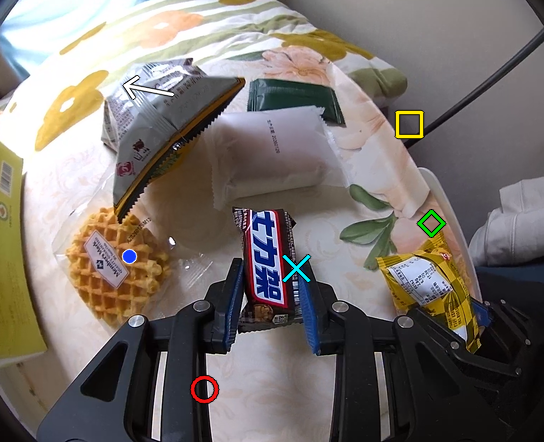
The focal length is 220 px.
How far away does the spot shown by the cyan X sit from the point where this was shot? about 0.12 m
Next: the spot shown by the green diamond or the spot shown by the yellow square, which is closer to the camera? the spot shown by the green diamond
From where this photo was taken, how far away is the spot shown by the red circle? about 0.05 m
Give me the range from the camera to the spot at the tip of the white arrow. about 0.10 m
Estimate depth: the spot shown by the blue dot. about 0.12 m
